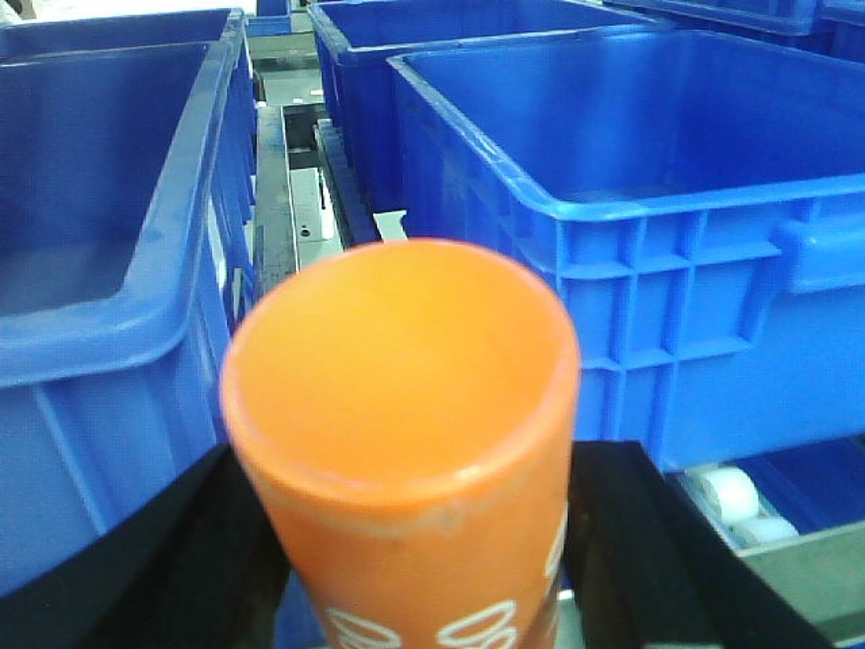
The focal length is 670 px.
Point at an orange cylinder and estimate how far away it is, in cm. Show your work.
Pixel: (399, 392)
Edge pixels: (233, 444), (571, 444)
Apparent span = 571 − 233 = 338 px
Real span ≈ 4.0 cm
Distance from the camera = focal length × real span ÷ apparent span = 670 × 4.0 ÷ 338 = 7.9 cm
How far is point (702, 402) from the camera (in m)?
0.34
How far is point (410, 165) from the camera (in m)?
0.60
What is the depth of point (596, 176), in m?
0.70
